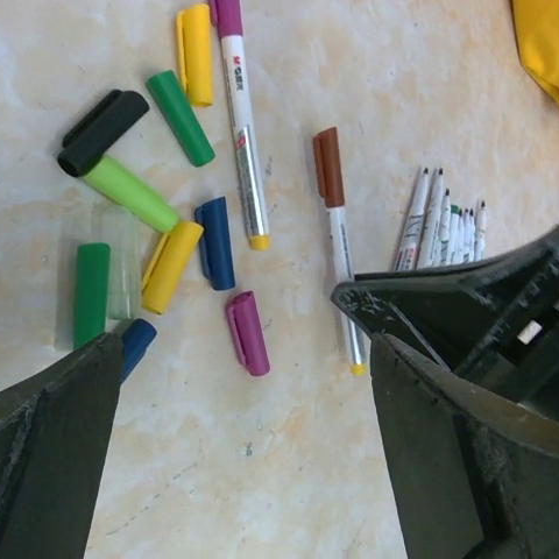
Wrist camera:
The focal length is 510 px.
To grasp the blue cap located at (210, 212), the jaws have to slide left.
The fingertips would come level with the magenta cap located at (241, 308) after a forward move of 6.2 cm.
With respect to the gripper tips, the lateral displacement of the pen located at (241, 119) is 0.2 cm to the left.
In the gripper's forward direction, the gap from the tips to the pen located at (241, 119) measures 12.9 cm.
